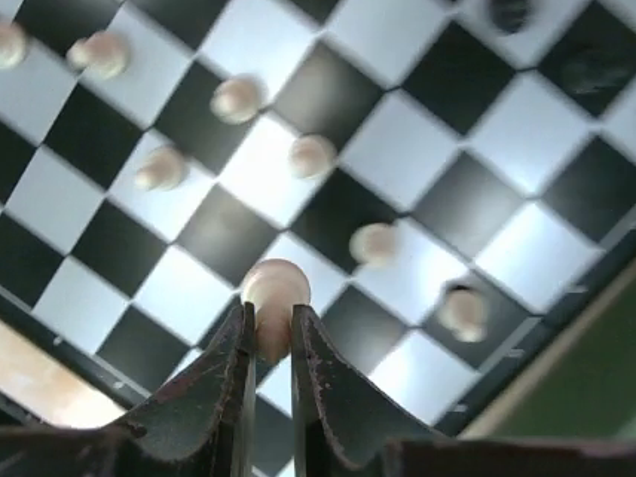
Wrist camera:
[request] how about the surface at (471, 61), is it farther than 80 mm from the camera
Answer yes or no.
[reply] yes
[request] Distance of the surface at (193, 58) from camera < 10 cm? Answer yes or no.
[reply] no
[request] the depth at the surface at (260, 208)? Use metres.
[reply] 0.219
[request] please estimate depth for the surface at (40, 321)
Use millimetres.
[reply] 241
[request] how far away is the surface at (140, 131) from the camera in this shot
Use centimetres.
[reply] 21.4
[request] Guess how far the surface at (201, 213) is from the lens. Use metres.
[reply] 0.221
